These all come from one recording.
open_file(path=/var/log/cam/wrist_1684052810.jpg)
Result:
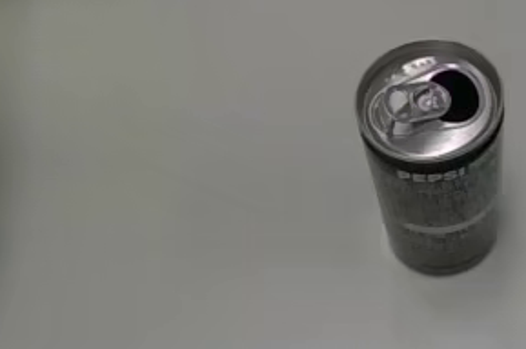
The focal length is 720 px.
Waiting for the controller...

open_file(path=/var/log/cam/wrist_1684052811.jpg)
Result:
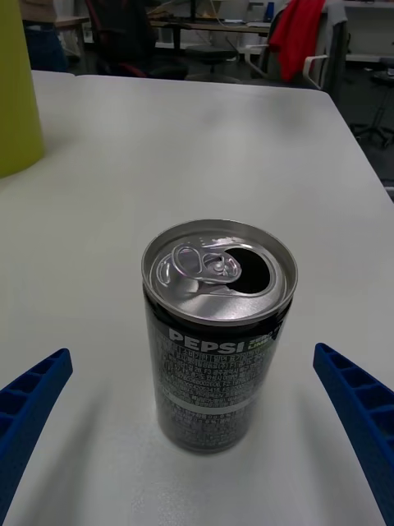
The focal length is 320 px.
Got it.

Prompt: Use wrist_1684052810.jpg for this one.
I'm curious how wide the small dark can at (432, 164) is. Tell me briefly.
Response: Looks like 4.9 centimetres.

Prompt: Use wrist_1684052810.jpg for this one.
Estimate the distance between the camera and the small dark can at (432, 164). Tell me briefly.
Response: 24.4 centimetres.

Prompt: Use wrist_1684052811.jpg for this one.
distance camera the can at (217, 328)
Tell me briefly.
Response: Maybe 9.4 centimetres.

